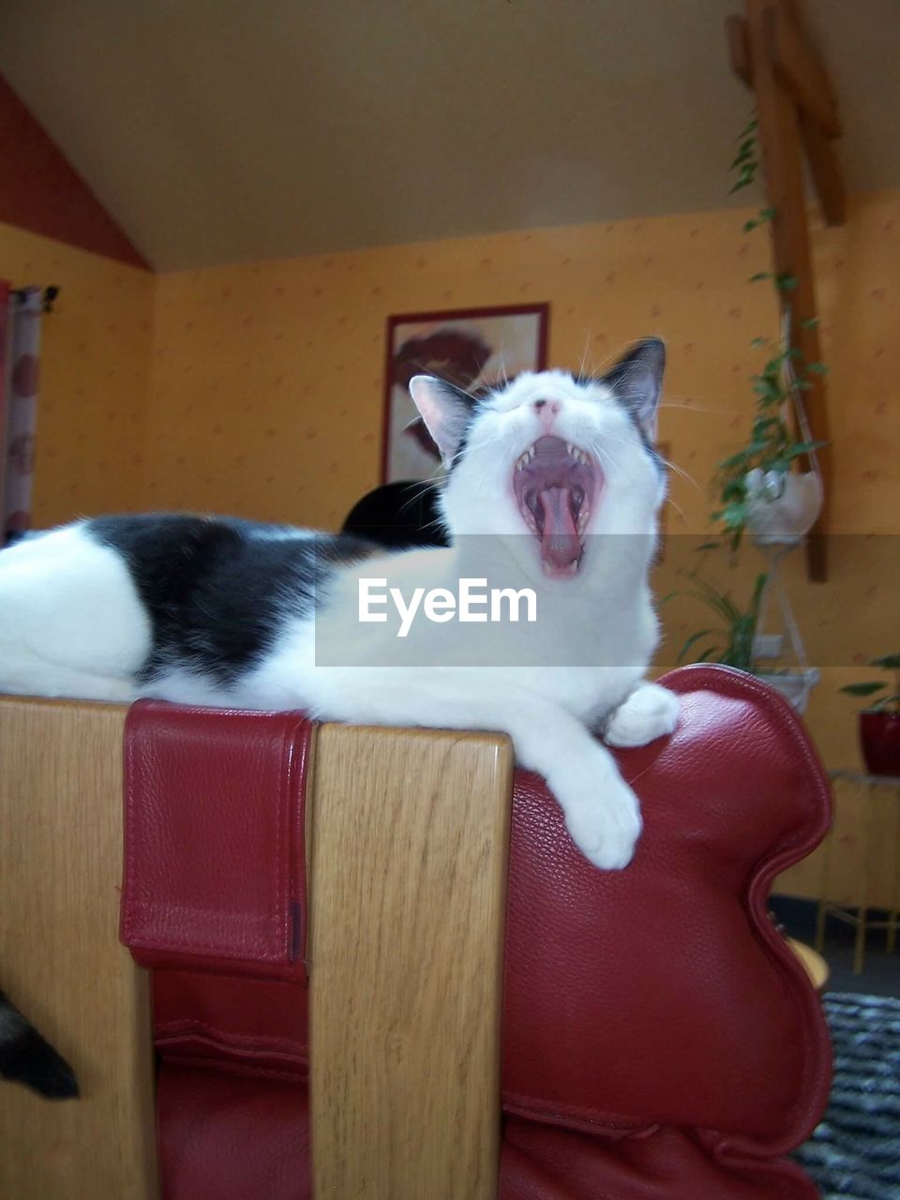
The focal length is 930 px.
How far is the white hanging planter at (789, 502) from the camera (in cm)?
258.6
